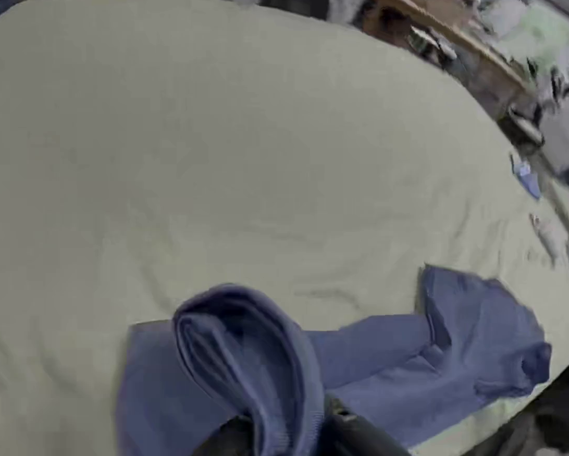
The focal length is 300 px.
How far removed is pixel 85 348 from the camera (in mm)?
177

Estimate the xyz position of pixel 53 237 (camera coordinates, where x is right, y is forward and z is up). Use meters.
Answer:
(-0.206, 0.215, -0.002)

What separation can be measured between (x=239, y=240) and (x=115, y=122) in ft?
0.723

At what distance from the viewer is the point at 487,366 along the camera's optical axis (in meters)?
0.250

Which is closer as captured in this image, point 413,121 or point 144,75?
point 144,75

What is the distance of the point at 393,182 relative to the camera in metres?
0.414

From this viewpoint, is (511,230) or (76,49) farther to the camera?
(511,230)

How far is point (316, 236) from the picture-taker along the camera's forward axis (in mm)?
307

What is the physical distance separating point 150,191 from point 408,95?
67.9 centimetres

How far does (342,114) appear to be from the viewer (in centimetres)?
48.5

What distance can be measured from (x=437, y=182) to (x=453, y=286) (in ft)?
0.730

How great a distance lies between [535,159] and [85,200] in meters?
4.920

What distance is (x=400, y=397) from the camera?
17.5cm

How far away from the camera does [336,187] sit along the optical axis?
363 mm

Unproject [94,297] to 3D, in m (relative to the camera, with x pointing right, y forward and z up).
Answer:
(-0.152, 0.201, -0.051)

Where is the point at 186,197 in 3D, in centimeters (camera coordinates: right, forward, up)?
(-9.6, 28.3, 3.1)

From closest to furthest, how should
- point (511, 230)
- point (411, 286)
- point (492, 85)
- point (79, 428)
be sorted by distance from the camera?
point (79, 428) → point (411, 286) → point (511, 230) → point (492, 85)

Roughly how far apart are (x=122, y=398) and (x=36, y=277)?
0.415ft

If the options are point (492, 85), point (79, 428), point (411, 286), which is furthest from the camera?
point (492, 85)

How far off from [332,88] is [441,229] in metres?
0.333

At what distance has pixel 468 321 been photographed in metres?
0.283

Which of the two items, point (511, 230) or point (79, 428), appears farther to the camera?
point (511, 230)

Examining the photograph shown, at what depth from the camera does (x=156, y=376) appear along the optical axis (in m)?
0.179
